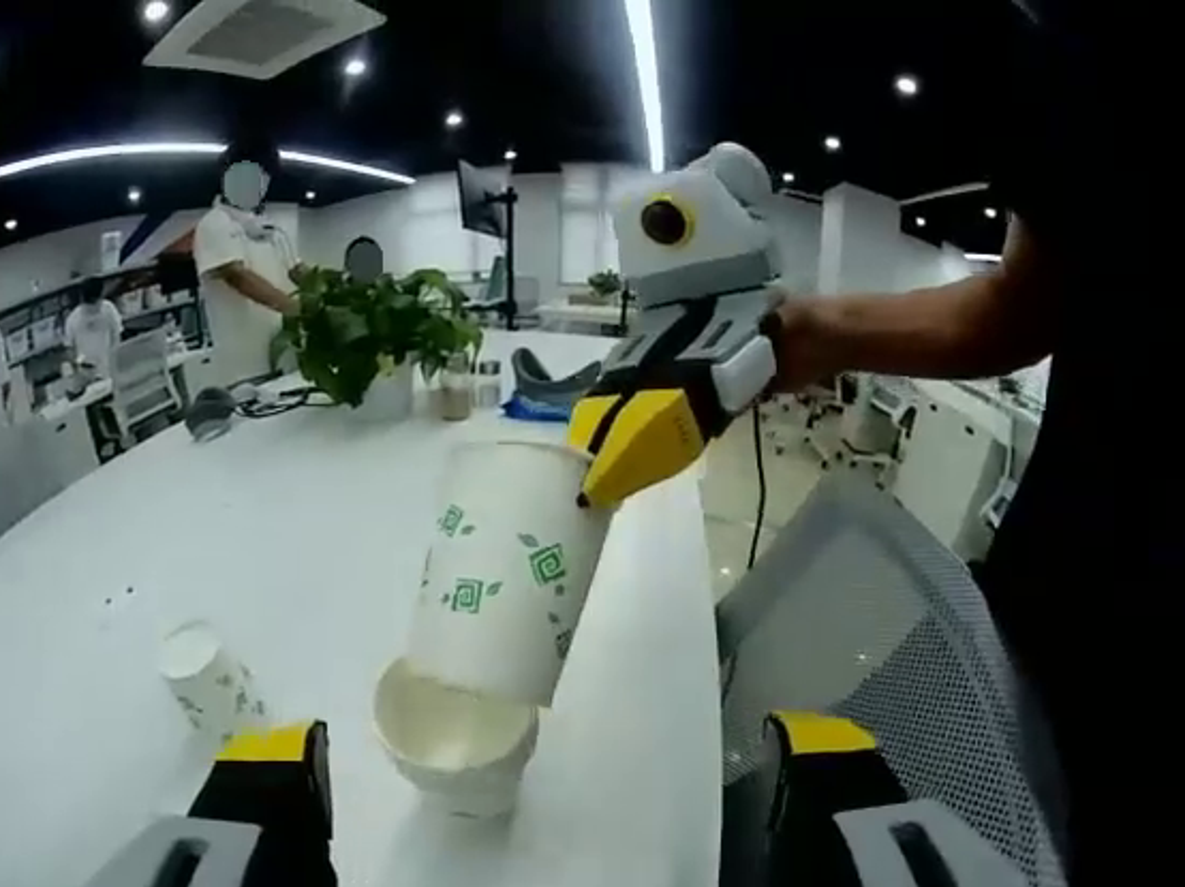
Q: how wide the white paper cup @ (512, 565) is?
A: 0.05m
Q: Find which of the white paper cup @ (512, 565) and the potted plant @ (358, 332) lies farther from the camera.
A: The potted plant
